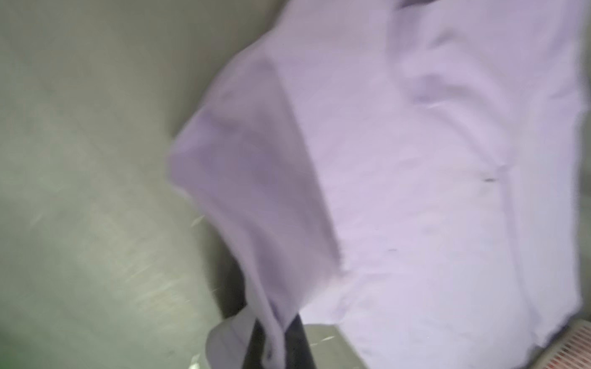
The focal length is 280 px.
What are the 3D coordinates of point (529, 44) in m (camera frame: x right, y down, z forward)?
(0.226, -0.128, 0.285)

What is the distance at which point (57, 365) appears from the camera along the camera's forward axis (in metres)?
0.174

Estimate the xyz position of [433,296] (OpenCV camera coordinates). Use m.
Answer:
(0.161, 0.122, 0.352)

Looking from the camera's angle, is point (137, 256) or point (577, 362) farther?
point (577, 362)

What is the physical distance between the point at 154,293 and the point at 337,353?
203mm

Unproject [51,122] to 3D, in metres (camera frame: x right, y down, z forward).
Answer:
(-0.126, -0.030, 0.134)

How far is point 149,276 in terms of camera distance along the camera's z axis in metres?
0.184

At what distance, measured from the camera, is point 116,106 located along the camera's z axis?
0.476 ft

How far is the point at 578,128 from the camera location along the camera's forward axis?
38.3 centimetres

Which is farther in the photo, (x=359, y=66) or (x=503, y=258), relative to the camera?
(x=503, y=258)

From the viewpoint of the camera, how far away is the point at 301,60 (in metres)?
0.185

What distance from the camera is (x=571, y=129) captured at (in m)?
0.376

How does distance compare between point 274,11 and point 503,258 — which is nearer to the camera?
point 274,11

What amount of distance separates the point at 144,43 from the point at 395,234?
0.836ft

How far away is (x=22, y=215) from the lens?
0.461ft

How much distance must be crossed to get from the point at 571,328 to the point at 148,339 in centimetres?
76.9

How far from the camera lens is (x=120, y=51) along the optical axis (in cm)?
13.8

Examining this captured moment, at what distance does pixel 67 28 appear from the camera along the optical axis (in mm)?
125

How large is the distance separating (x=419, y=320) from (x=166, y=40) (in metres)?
0.378

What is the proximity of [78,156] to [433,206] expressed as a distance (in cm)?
30.2

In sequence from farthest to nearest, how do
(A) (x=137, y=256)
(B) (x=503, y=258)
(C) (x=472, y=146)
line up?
(B) (x=503, y=258) → (C) (x=472, y=146) → (A) (x=137, y=256)

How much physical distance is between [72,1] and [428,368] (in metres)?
0.507

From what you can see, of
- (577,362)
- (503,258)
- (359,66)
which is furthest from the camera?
(577,362)
